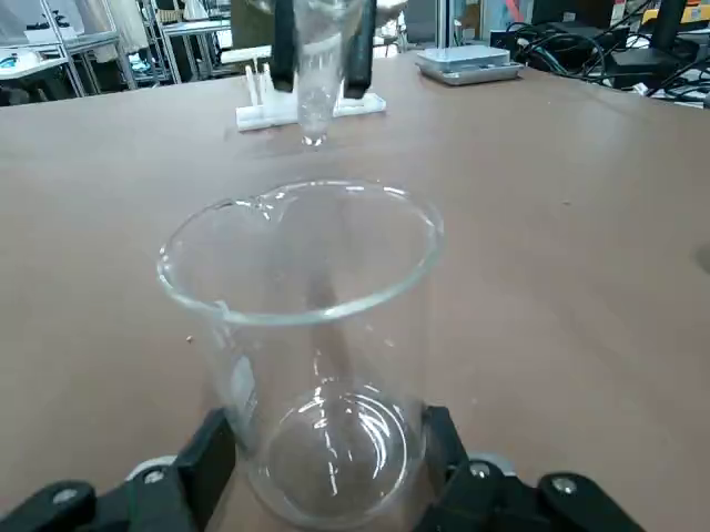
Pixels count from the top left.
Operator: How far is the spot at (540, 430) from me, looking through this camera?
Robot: 17.0 centimeters
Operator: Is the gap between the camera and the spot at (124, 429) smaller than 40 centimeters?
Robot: yes
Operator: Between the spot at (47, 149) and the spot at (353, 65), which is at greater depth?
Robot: the spot at (47, 149)
